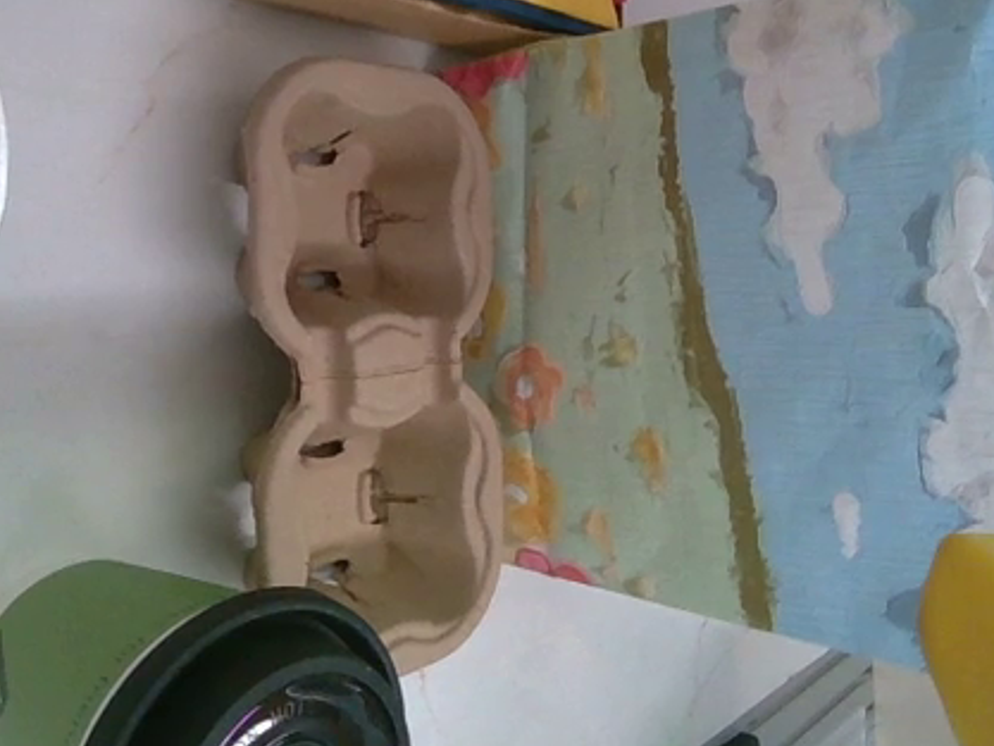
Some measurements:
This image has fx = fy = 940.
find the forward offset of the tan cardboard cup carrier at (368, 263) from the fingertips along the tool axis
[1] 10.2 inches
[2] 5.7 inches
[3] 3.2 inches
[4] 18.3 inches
1
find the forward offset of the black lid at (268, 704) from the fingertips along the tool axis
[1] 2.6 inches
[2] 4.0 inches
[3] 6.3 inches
1
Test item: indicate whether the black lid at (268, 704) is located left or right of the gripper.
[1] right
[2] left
2
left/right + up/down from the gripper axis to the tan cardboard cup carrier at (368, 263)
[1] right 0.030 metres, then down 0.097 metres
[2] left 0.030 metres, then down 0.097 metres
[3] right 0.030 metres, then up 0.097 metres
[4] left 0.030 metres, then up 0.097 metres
2
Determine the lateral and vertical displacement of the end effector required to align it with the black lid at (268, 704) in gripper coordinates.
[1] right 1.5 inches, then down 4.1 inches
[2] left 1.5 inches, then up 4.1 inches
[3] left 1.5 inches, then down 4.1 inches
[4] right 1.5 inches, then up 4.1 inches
3
